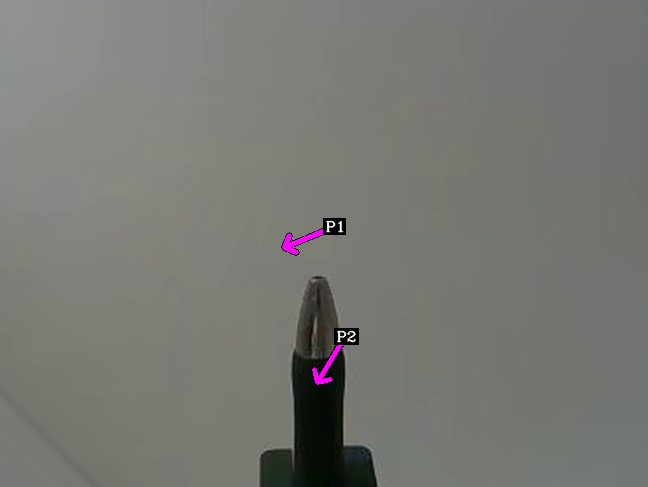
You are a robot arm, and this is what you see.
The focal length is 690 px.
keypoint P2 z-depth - 0.141 m
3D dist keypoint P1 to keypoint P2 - 0.249 m
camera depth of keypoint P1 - 0.388 m
